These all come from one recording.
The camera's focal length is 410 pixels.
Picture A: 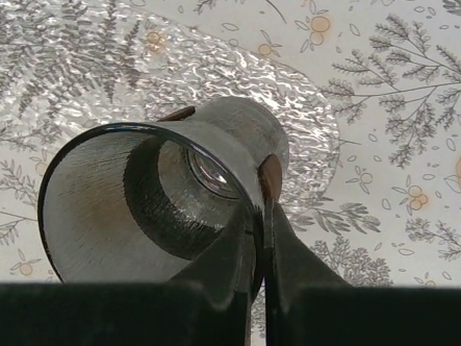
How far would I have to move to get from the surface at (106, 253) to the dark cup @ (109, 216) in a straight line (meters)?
0.015 metres.
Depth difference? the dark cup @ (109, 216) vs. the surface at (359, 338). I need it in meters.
0.143 metres.
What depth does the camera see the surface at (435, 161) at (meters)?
0.281 metres.
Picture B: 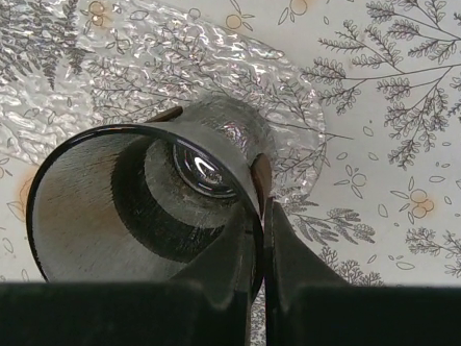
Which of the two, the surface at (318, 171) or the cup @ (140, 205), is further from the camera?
The surface at (318, 171).
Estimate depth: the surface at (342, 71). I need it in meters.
0.224 metres.
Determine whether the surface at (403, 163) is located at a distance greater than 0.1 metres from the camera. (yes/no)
Yes.
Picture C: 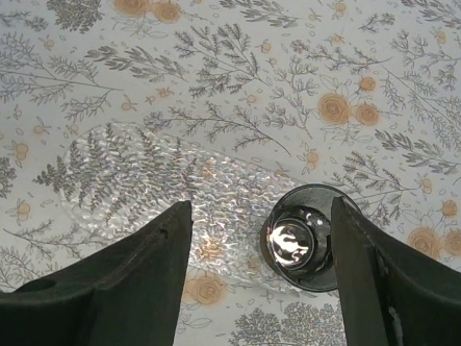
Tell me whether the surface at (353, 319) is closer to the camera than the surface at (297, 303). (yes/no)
Yes.
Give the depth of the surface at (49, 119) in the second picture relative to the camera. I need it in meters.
0.256 metres.
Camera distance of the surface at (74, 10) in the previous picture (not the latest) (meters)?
0.238 metres.
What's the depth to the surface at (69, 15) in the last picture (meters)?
0.456 metres.
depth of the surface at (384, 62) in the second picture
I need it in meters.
0.219 metres.
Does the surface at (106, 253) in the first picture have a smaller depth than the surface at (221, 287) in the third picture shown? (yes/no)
Yes.
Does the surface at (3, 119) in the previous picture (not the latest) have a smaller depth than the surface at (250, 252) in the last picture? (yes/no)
Yes.
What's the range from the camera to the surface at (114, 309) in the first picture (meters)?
0.035 metres.
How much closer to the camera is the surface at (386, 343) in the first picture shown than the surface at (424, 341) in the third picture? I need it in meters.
0.031 metres.
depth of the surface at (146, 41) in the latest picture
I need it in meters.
0.458 metres.
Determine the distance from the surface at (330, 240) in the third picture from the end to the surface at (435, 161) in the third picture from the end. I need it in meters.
0.094 metres.
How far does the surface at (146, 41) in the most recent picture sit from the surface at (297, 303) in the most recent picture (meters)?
0.324 metres.
